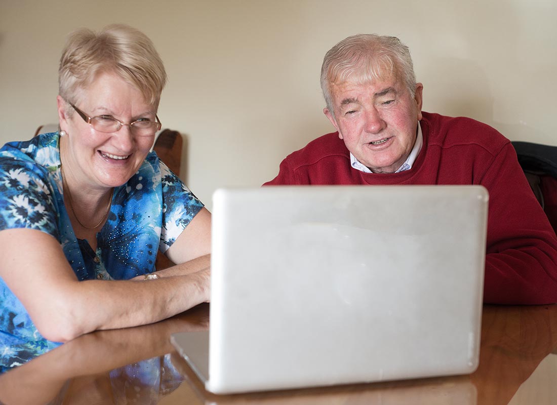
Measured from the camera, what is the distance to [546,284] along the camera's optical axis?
49.6 inches

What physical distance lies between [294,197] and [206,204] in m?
2.55

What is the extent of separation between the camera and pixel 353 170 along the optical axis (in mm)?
1896

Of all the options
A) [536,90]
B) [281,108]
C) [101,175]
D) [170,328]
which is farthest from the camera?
[281,108]

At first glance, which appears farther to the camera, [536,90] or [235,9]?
[235,9]

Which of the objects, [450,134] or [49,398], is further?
[450,134]

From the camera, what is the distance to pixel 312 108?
2.90 metres

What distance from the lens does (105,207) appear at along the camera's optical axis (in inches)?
60.6

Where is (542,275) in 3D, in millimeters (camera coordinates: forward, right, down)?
(1277, 593, 163)

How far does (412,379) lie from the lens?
0.78m

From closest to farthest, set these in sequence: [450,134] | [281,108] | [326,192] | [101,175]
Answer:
[326,192], [101,175], [450,134], [281,108]

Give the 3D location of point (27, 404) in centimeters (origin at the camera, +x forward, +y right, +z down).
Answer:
(69, -31, 25)

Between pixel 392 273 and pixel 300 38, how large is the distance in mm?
2385

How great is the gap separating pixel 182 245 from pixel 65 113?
466mm

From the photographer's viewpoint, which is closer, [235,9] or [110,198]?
[110,198]

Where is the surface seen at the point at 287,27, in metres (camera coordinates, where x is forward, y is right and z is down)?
(2.95, 0.05, -0.91)

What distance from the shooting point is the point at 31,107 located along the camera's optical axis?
10.5 feet

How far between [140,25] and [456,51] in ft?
5.59

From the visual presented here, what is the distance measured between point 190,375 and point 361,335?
0.25m

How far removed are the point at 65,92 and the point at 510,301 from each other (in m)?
1.14

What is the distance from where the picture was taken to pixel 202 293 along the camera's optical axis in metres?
1.17

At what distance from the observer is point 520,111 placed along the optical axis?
2.47 m

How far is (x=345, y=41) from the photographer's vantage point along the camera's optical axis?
1.76 m
